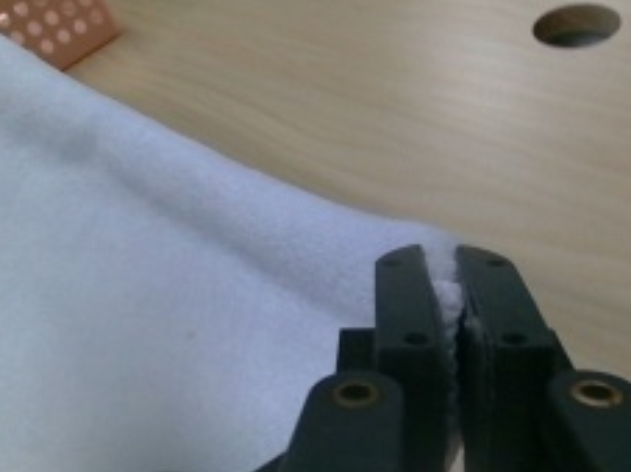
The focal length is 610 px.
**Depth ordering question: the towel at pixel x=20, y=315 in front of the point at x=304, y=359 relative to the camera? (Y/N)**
N.

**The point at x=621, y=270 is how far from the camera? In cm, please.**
Its depth is about 21.9cm.

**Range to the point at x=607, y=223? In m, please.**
Somewhere near 0.237m.

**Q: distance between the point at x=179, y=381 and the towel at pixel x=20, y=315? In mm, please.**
That's roughly 72mm.

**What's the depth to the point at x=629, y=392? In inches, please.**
The point at x=629, y=392 sits about 2.6in away.

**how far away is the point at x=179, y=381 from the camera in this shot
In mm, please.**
182mm, roughly.

